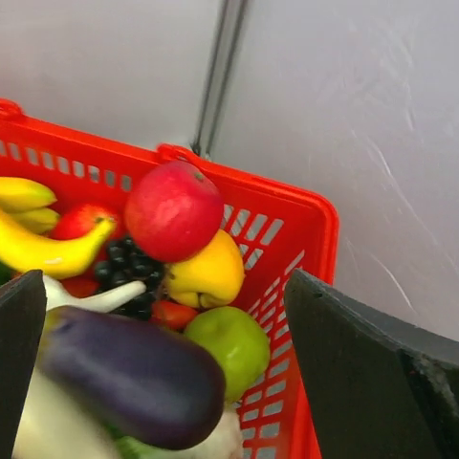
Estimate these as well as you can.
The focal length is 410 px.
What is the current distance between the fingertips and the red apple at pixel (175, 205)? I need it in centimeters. I'd put it at 15.2 centimeters.
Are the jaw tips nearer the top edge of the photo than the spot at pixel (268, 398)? Yes.
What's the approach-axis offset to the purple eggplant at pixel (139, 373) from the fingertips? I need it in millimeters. 11 millimeters more.
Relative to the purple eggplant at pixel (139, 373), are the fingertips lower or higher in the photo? The fingertips are higher in the photo.
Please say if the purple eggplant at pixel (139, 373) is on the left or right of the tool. Hmm, left.
